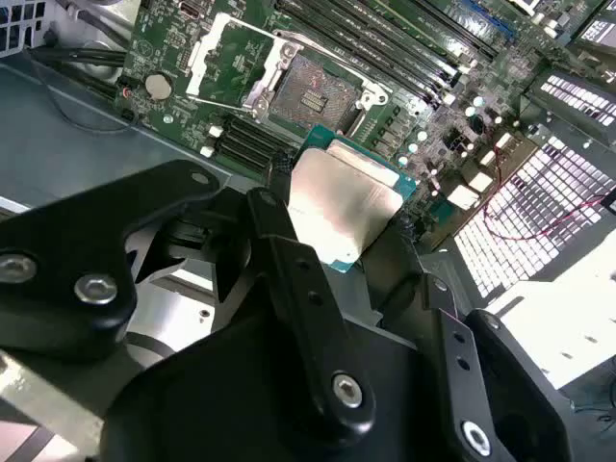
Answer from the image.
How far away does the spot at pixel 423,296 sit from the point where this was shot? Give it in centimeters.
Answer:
11.2 centimeters
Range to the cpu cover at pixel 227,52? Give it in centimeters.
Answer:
28.9 centimeters
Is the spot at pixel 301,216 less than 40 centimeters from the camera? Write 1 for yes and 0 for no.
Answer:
1
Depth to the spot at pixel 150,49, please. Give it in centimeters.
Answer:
28.8 centimeters
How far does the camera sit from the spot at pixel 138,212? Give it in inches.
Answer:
3.2 inches
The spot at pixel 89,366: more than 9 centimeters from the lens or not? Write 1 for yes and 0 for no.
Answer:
0
